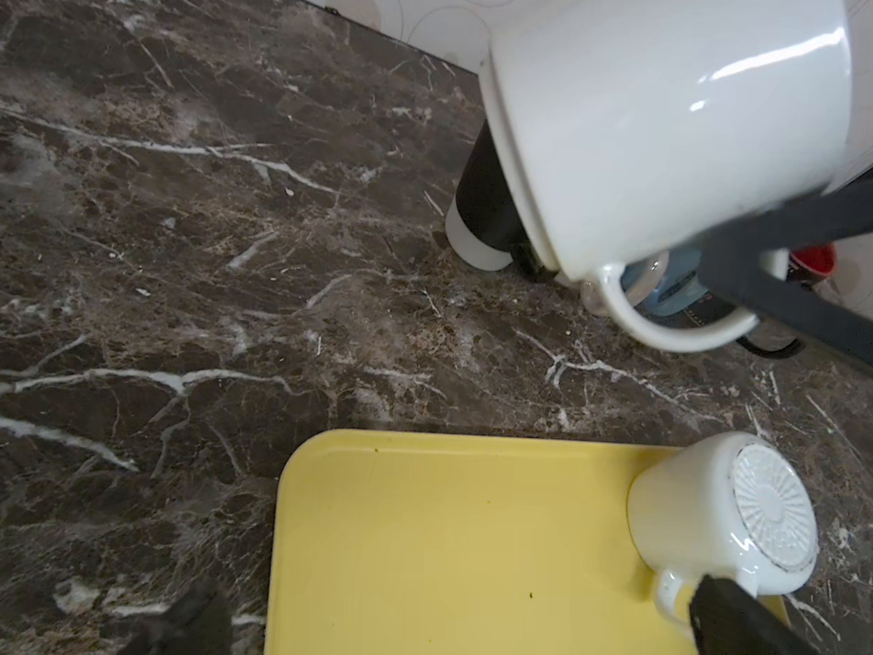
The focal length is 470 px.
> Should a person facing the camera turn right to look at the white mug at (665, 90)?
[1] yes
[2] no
2
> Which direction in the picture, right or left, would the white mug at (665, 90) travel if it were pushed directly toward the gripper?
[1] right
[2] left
2
